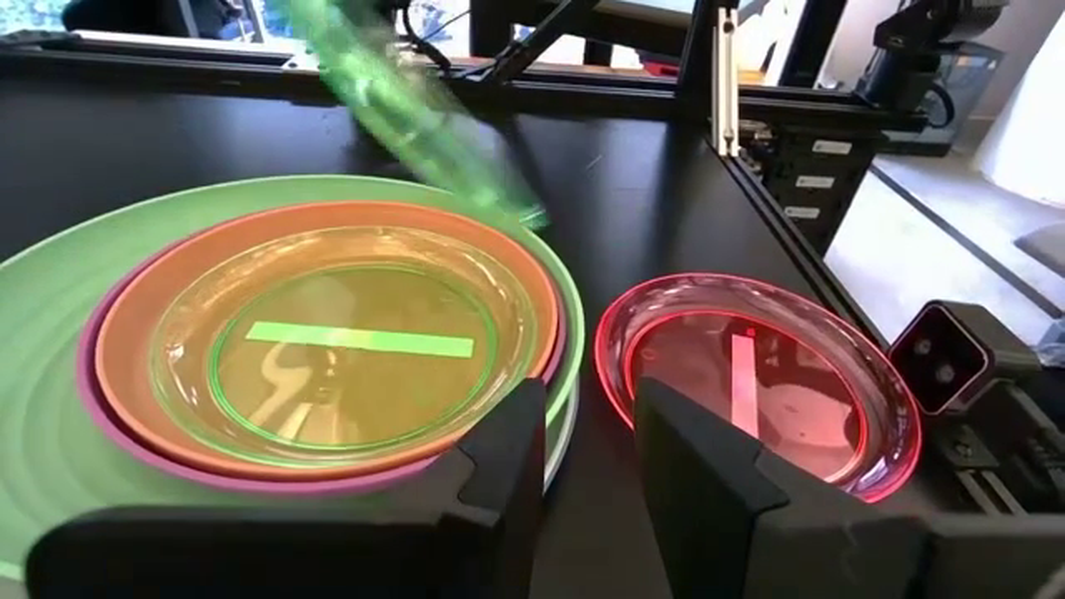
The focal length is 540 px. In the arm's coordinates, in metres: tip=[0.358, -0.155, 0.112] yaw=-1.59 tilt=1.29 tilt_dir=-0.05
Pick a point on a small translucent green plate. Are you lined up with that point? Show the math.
Small translucent green plate: pixel (360, 340)
Spot straight below the gripper: below the picture
Error right in the picture ≈ -0.086 m
Error up in the picture ≈ 0.122 m
Picture right, in the arm's axes = (cos(yaw), sin(yaw)) = (cos(-1.59), sin(-1.59)) = (-0.019, -1.000)
Picture up, in the arm's axes = (-sin(yaw), cos(yaw)) = (1.000, -0.019)
Move = error right * picture right + error up * picture up = -0.086 * (-0.019, -1.000) + 0.122 * (1.000, -0.019) = (0.124, 0.084) m
Target = tip + move = (0.358, -0.155) + (0.124, 0.084) = (0.482, -0.071) m
Length of the move = sqrt(0.124^2 + 0.084^2) = 0.150 m
Lined up (within 0.02 m)? 0.150 >= 0.02, so no
